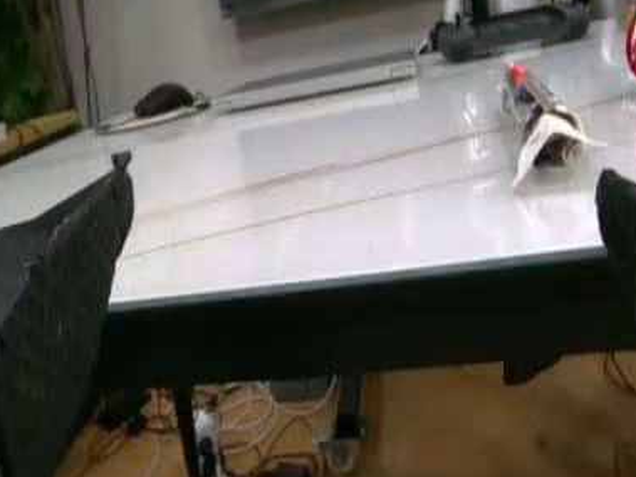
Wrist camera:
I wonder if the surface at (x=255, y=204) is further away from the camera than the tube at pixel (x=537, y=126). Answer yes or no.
yes
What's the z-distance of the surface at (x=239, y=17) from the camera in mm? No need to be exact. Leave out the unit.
2617
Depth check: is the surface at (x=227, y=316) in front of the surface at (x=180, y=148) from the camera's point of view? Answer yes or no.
yes
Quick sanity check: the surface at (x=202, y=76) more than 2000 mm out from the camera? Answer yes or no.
yes
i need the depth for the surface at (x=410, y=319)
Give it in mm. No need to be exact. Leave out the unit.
273
